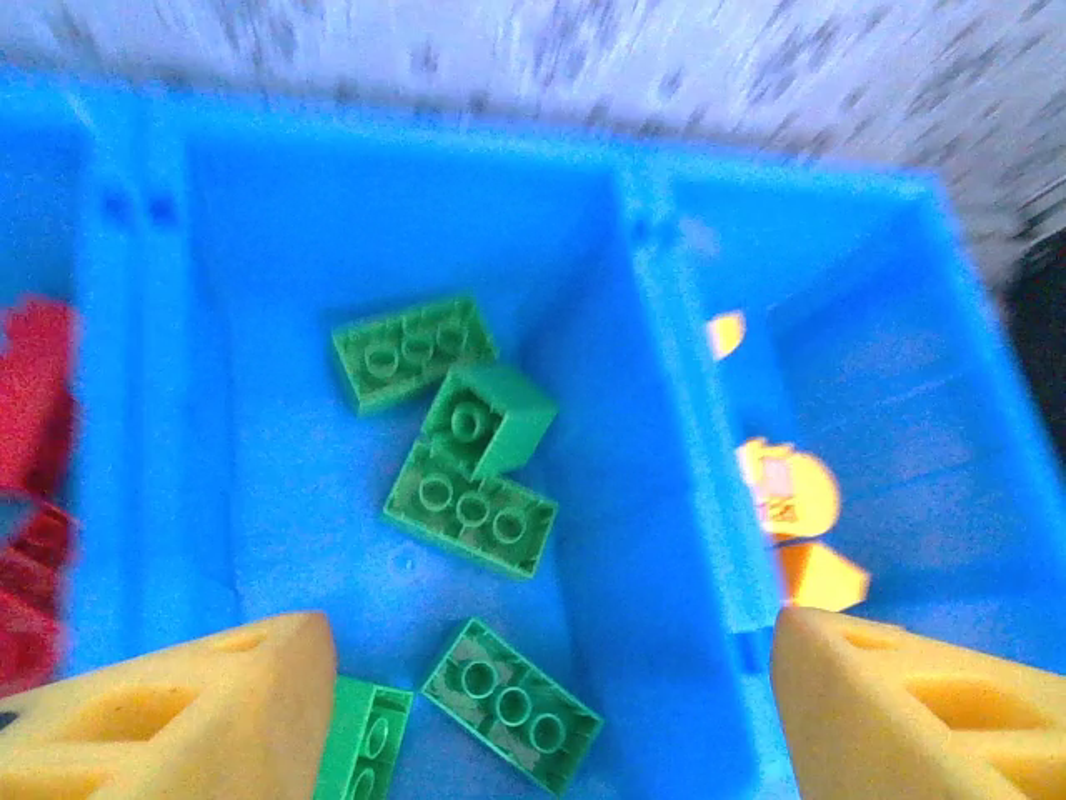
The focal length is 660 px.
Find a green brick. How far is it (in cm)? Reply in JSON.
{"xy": [393, 357], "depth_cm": 26.6}
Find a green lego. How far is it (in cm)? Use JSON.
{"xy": [493, 692], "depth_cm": 23.9}
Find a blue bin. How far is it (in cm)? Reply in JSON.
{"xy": [235, 232], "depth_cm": 21.1}
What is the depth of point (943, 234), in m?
0.277
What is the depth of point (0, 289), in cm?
21.3
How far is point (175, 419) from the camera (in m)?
0.151
